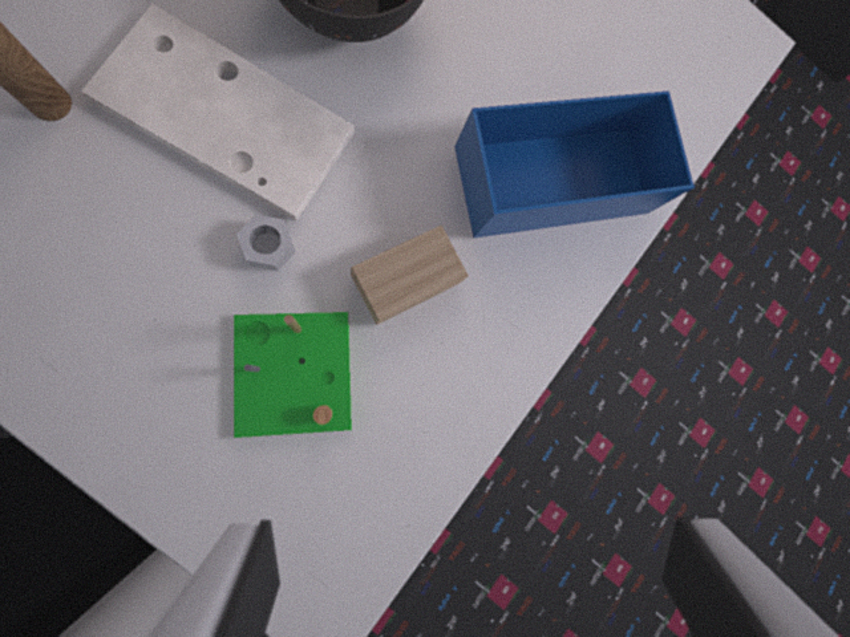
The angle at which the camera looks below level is 78°.
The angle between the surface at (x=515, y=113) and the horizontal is 88°.
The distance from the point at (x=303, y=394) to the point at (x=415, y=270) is 13.4 cm.
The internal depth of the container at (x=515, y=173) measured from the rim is 6.0 cm.
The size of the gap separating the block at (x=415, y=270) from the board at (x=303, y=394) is 1.6 cm.
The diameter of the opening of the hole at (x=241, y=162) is 1.9 cm.
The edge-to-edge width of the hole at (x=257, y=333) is 2.0 cm.
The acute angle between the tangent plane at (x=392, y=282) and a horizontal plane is 0°.
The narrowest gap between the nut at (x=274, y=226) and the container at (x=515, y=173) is 15.6 cm.
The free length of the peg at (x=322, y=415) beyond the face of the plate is 1.7 cm.
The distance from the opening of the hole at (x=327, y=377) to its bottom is 0.3 cm.
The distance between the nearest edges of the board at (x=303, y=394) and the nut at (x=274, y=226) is 3.7 cm.
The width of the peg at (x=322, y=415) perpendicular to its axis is 1.4 cm.
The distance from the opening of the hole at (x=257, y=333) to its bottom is 0.3 cm.
